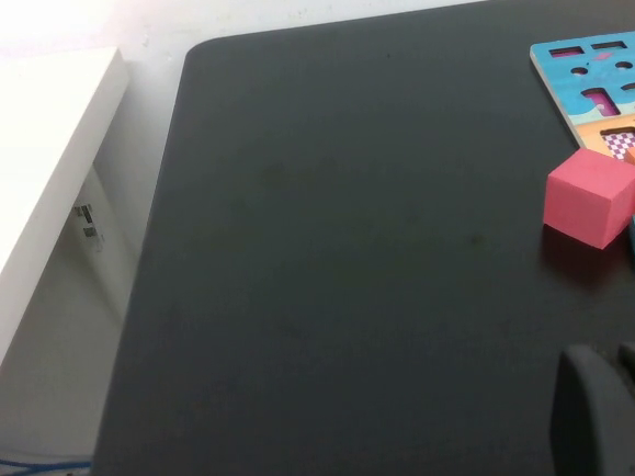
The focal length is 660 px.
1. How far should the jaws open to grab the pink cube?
2 inches.
